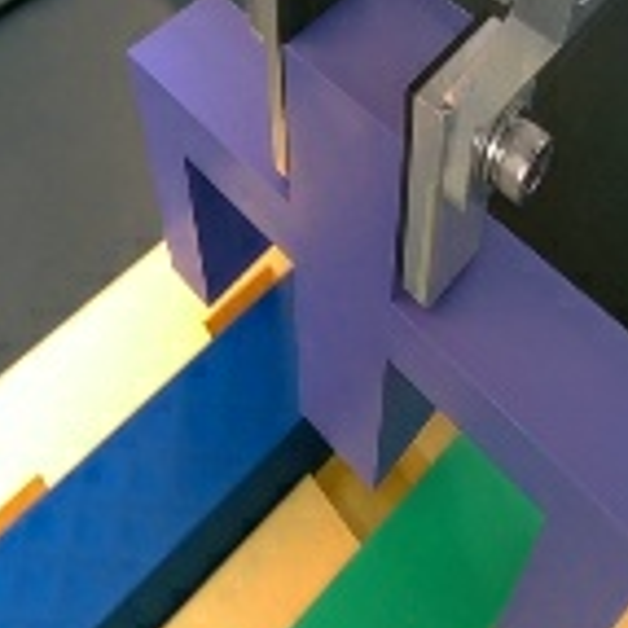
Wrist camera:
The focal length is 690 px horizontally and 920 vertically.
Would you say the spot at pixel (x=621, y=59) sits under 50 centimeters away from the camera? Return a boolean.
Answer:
true
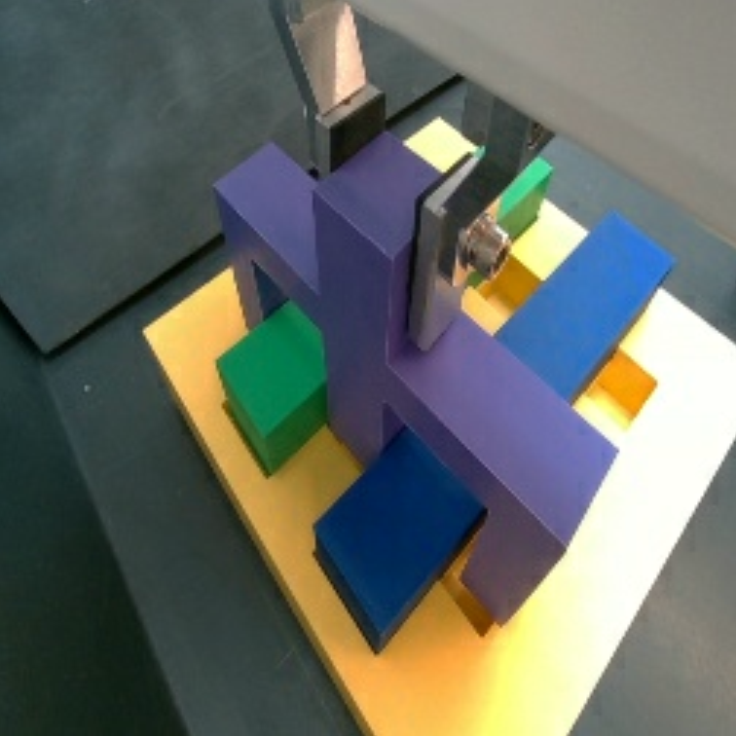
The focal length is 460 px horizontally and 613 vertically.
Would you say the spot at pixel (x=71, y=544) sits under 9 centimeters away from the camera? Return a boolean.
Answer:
false
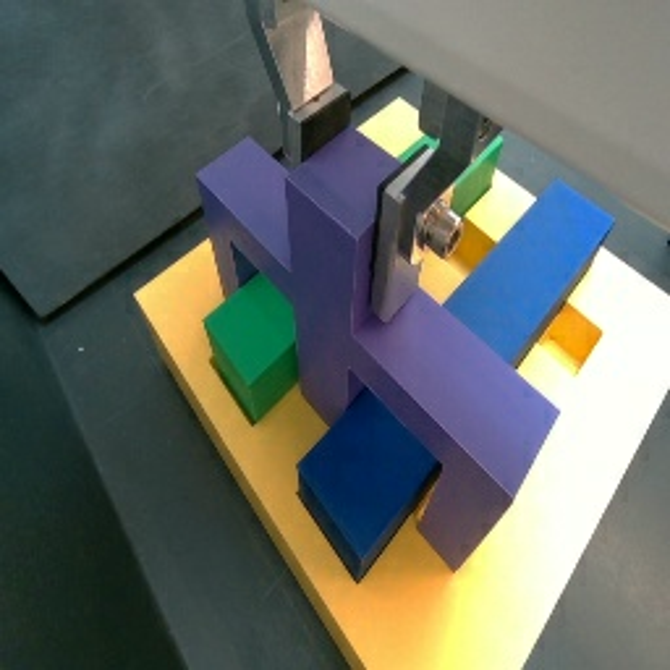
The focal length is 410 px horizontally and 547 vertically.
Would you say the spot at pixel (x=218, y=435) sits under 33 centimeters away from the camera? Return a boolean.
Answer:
true
